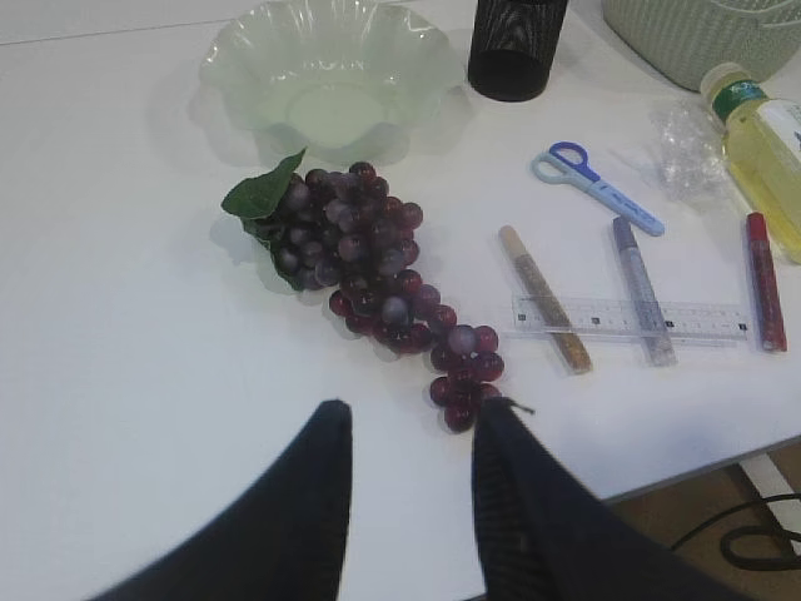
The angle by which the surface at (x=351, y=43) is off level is 50 deg.
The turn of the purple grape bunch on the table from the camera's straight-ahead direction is 49 deg.
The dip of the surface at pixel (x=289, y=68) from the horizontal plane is 45 deg.
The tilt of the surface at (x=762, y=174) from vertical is 3 deg.
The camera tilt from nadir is 37 deg.
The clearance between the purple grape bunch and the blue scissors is 0.152 meters.
